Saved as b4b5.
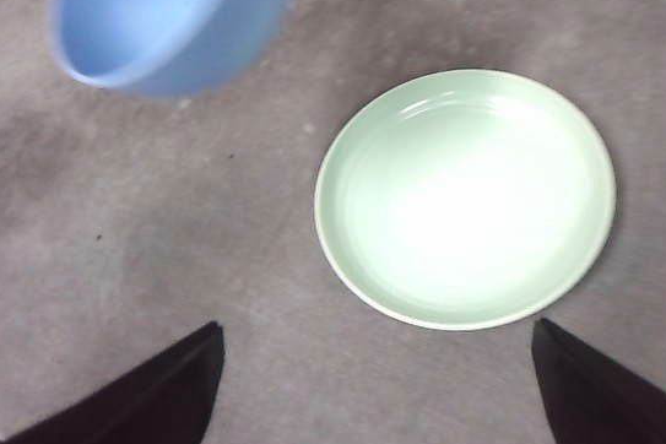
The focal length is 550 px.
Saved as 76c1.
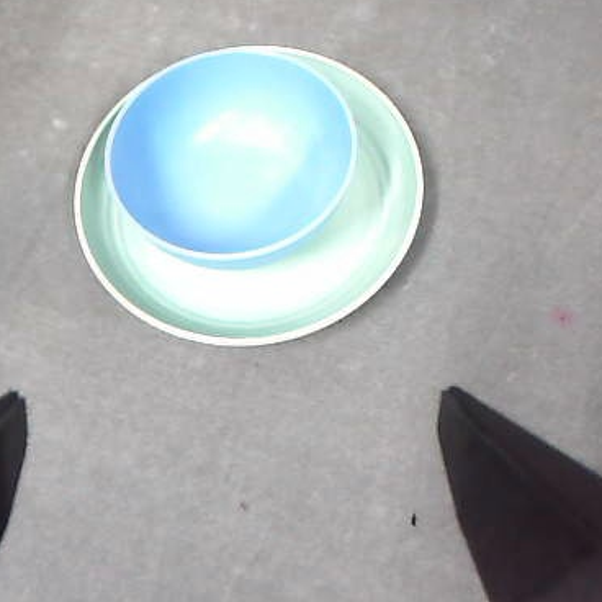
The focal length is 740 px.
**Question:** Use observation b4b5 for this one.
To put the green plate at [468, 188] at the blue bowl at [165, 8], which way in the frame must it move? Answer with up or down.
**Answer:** up

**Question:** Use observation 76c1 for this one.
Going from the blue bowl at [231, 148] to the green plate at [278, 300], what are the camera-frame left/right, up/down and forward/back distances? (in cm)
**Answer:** right by 2.7 cm, down by 9.2 cm and back by 5.6 cm

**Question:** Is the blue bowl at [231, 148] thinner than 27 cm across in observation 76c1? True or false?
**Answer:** true

